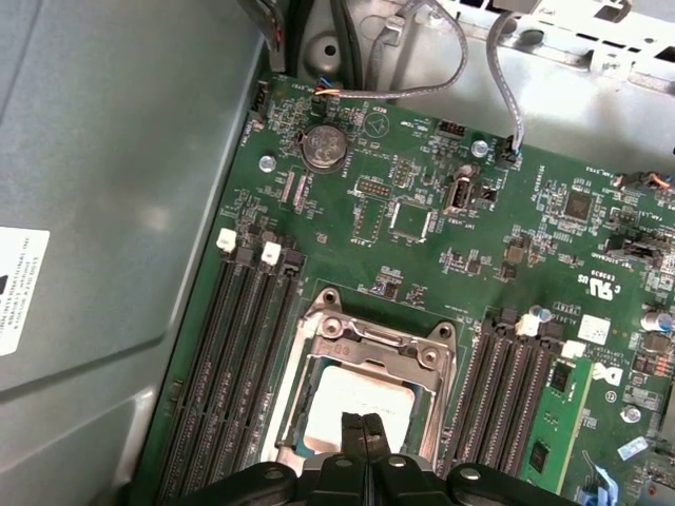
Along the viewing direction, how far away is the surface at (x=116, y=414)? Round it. 7in.
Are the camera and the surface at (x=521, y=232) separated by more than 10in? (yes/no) No.
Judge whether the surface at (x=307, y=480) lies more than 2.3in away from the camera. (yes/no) Yes.
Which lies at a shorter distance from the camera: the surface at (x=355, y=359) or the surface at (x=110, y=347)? The surface at (x=110, y=347).
